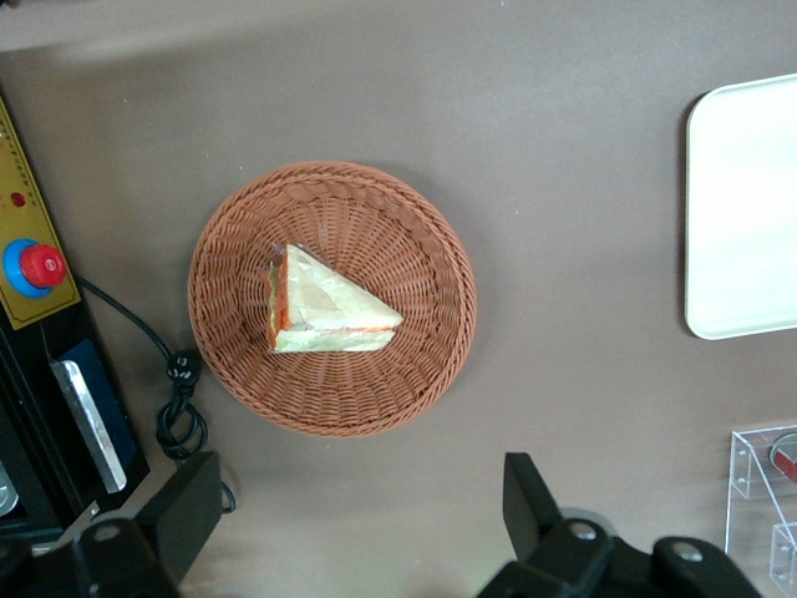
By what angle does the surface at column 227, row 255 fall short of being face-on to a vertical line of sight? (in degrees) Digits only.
62
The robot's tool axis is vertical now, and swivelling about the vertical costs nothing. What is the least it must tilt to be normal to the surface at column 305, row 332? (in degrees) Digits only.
41
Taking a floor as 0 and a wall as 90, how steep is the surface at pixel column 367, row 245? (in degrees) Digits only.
3
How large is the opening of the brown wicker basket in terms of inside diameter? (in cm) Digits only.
27.5
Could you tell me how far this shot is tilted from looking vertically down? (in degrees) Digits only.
17
